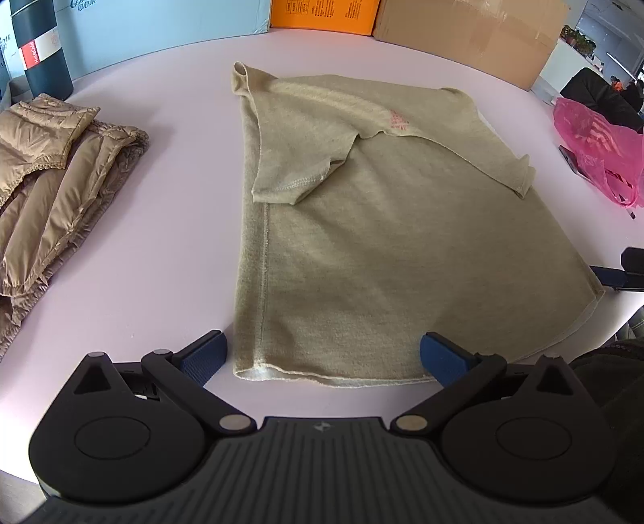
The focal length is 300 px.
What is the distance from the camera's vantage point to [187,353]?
0.104m

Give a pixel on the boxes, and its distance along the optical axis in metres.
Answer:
(463, 31), 0.439 metres

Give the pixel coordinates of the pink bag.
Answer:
(595, 148)

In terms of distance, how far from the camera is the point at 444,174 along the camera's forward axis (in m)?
0.248

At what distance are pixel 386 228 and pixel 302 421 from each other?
0.160 metres

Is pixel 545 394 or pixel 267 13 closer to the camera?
pixel 545 394

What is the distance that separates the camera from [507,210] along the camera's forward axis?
0.240m

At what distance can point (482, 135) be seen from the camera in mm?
296

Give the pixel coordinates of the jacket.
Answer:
[52,176]

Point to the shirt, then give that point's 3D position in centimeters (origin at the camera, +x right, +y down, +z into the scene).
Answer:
(362, 249), at (2.3, -1.1, 19.0)

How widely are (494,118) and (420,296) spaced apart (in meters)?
0.344

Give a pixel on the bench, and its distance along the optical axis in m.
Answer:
[169, 225], 0.179 m

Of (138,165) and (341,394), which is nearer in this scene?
(341,394)

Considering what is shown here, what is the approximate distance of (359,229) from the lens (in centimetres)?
19.8

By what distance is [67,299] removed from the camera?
0.141m

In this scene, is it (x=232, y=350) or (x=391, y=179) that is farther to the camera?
(x=391, y=179)

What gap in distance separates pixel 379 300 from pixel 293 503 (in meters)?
0.141

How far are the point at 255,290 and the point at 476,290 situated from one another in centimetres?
14.4

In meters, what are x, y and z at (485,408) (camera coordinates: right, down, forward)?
(0.040, 0.035, 0.062)

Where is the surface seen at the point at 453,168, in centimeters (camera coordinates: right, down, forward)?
(12.0, -9.2, 25.5)

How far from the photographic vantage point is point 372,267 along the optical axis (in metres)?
0.184

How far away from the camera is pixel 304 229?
0.612 ft
